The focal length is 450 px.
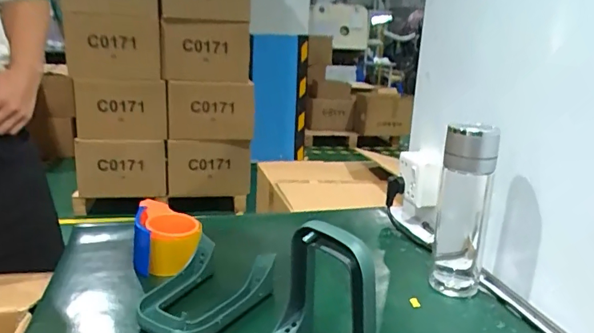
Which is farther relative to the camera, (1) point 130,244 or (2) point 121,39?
(2) point 121,39

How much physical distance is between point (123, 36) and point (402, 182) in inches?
73.22

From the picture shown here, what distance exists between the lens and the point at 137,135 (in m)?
2.473

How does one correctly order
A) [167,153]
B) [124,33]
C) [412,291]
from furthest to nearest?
[167,153] → [124,33] → [412,291]

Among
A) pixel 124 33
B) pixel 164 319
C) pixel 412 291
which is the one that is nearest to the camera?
pixel 164 319

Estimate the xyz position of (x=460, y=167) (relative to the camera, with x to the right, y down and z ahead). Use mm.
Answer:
(219, 1, 608)

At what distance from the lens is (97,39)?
2353 millimetres

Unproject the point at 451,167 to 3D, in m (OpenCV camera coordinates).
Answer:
(0.210, 0.002, 0.618)

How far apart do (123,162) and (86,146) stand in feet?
0.676

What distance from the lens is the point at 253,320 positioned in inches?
22.40

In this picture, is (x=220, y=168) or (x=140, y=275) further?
(x=220, y=168)

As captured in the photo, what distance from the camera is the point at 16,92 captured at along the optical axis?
2.507 feet

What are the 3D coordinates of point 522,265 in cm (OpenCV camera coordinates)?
(31.9, 14.0, 64.1)

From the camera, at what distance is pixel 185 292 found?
618 mm

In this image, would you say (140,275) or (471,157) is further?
(140,275)

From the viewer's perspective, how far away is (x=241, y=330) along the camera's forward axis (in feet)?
1.810

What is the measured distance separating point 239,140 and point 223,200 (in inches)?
14.64

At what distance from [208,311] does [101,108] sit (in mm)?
2148

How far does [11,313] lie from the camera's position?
57.2 centimetres

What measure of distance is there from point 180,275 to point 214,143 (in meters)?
2.093

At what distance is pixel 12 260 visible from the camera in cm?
85.3

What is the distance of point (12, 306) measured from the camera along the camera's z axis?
1.900 ft

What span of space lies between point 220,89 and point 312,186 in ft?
5.090
